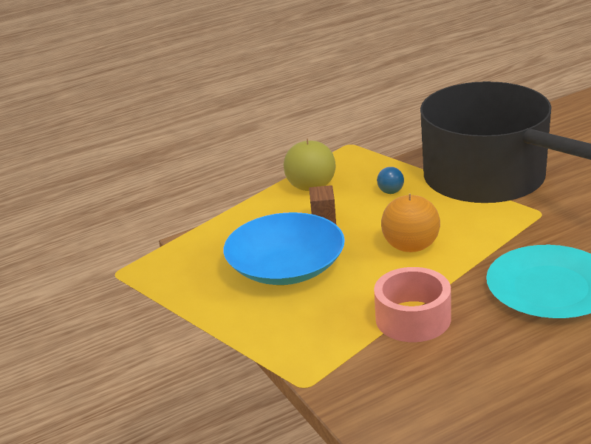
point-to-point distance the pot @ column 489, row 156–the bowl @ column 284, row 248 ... 1.1 feet.
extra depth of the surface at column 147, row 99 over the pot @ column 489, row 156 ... 6.7 feet.
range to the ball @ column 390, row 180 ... 5.0 feet.
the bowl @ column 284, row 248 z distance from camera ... 4.7 feet.
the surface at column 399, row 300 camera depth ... 4.2 feet.
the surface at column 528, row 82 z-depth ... 11.0 feet.
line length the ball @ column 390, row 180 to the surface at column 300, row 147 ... 0.5 feet.
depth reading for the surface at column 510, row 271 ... 4.3 feet.
